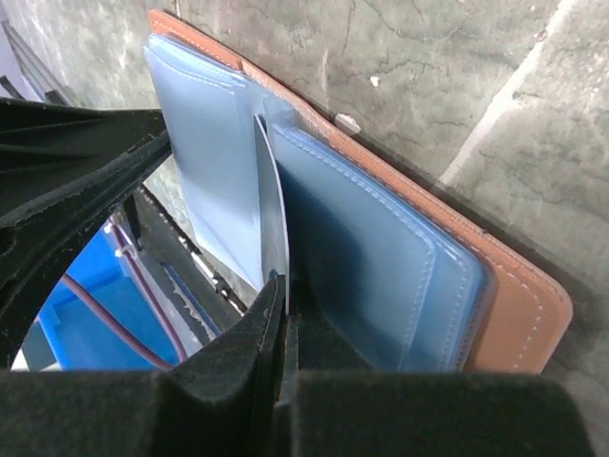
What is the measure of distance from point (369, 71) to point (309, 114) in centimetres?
2.4

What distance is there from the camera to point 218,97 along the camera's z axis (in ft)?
0.471

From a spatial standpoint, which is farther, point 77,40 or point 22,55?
point 22,55

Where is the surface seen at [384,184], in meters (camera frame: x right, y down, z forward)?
(0.017, -0.009, 0.102)

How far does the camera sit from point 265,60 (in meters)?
0.125

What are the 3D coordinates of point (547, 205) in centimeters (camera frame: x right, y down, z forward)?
(3.8, -0.4, 7.4)

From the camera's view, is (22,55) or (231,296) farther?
(22,55)

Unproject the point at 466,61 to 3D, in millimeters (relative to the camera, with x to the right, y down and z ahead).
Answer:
(25, -26, 75)

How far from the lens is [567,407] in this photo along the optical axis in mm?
32

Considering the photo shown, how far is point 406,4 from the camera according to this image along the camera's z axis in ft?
0.262

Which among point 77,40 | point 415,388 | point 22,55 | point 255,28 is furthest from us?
point 22,55

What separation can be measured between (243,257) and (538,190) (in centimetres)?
13.1

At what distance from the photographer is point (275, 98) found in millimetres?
124

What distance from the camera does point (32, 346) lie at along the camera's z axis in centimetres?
56.1

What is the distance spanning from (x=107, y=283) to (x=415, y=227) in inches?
22.88

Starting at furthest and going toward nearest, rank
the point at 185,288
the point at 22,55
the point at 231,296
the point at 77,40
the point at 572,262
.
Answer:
the point at 22,55 → the point at 185,288 → the point at 77,40 → the point at 231,296 → the point at 572,262

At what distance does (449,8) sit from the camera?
73 mm

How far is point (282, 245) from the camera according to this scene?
0.441 ft

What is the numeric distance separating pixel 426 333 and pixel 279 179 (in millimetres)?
55

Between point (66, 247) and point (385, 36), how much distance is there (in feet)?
0.421

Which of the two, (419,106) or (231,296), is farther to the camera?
(231,296)

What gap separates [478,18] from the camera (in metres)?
0.070
